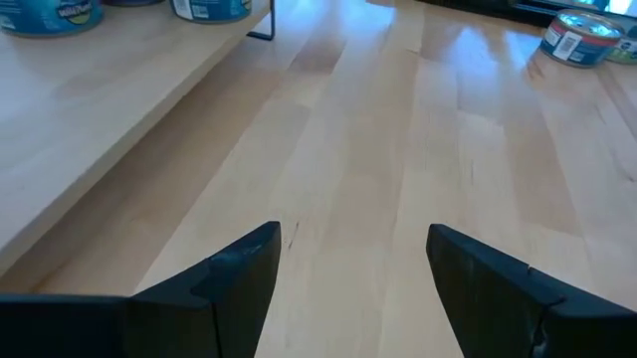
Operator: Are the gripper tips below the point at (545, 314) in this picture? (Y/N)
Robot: N.
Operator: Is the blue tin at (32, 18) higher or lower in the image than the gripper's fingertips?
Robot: Higher.
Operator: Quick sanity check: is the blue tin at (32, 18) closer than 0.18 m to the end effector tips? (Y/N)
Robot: N.
